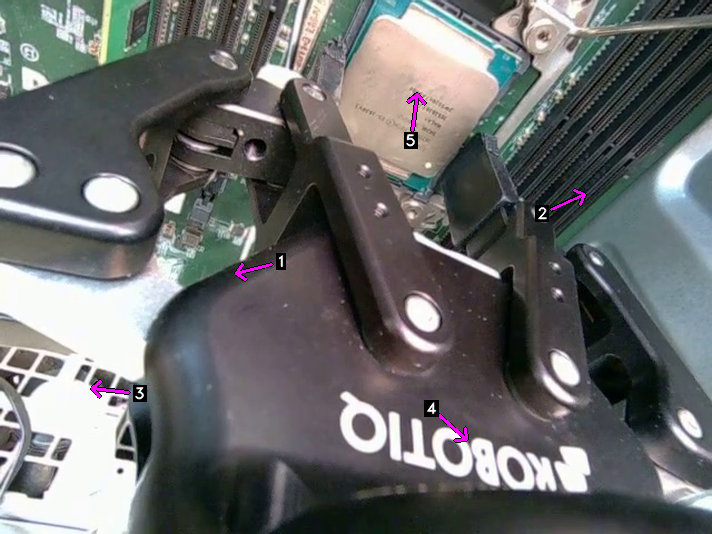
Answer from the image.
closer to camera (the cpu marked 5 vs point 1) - point 1
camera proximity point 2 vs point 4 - point 4
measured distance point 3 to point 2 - 0.253 m
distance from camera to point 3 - 0.233 m
